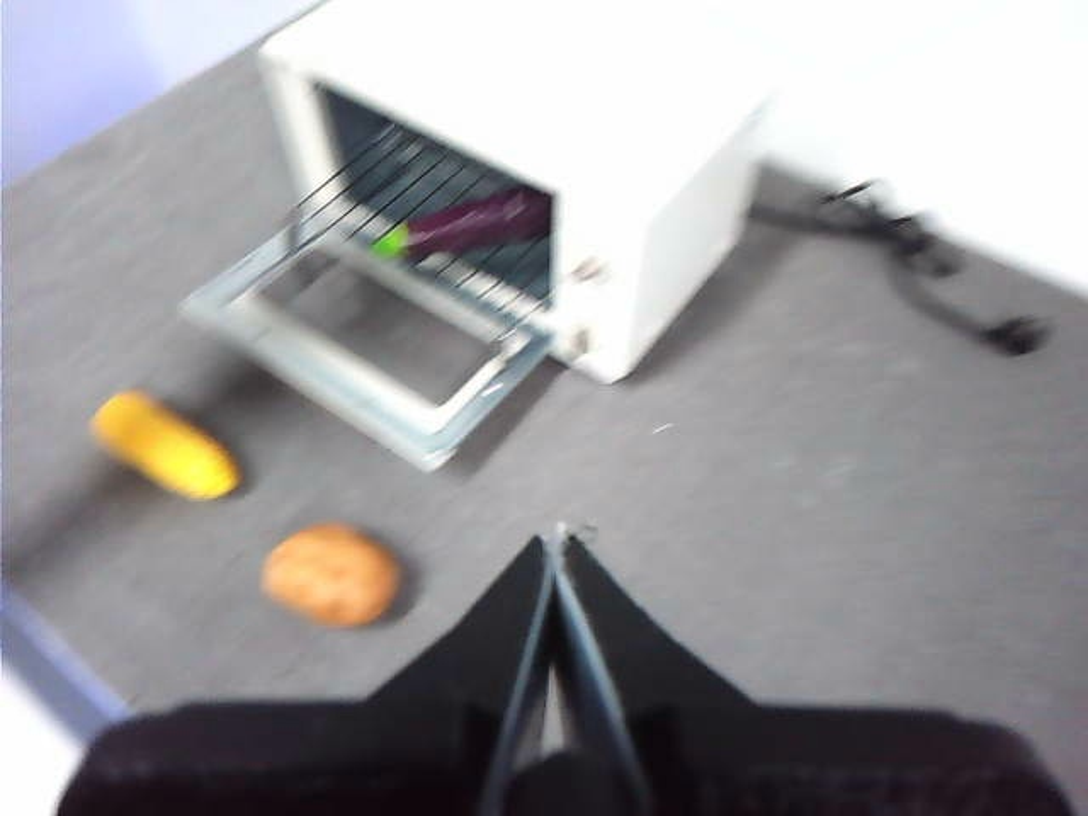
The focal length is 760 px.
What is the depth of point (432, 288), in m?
0.707
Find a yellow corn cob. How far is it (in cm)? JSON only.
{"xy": [138, 429], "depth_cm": 60.5}
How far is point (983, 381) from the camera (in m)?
0.698
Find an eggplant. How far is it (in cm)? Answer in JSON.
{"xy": [512, 216], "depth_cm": 64.6}
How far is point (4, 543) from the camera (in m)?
0.587
